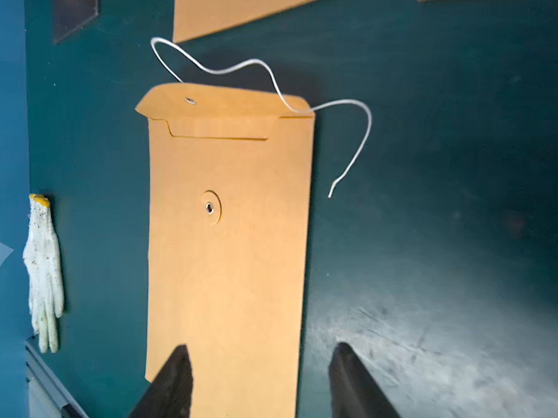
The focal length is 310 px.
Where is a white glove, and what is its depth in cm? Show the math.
Location: (43, 265)
Edge pixels: (35, 194), (51, 352)
Size in the image = √((51 - 35)² + (352 - 194)²) = 159 px
Physical size ≈ 22.7 cm
Distance = focal length × physical size / size in the image = 310 × 22.7 / 159 = 44.3 cm
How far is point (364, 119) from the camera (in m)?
0.163
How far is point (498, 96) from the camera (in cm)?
12.7
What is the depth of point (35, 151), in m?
0.532
